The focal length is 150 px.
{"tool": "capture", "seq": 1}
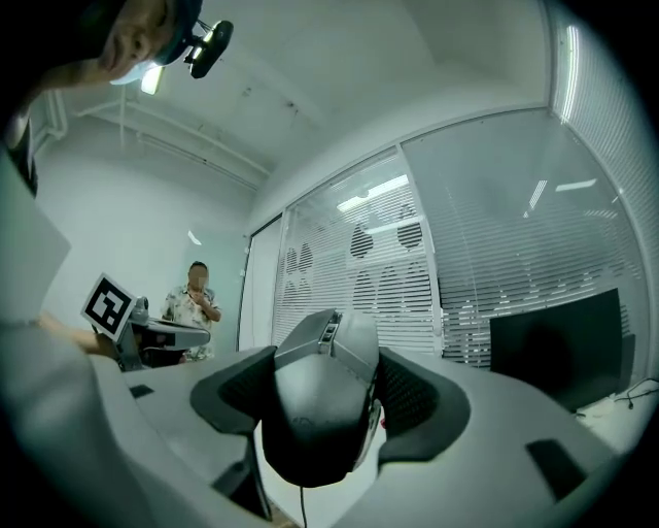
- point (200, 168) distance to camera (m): 1.60
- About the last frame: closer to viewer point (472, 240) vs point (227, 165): point (472, 240)
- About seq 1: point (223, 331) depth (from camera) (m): 1.59
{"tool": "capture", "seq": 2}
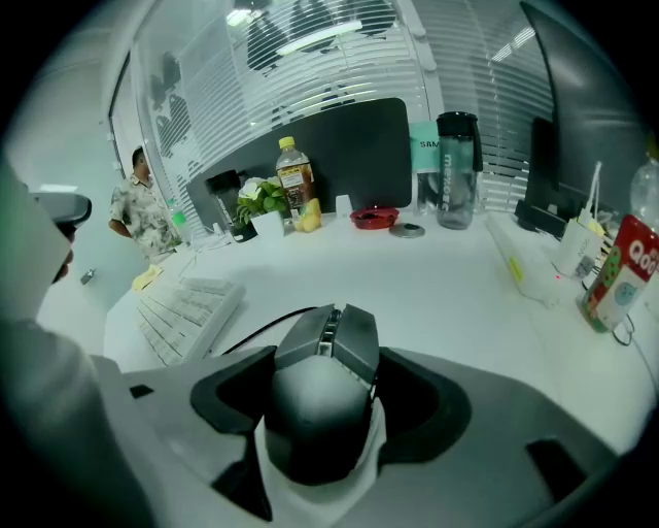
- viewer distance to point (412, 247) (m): 0.22
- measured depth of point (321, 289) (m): 0.19
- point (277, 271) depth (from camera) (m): 0.24
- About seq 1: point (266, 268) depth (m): 1.59
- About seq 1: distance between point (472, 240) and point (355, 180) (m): 0.85
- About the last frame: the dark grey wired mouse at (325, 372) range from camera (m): 0.08
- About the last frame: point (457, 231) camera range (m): 0.23
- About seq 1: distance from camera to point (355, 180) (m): 1.05
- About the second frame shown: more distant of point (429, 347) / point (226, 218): point (226, 218)
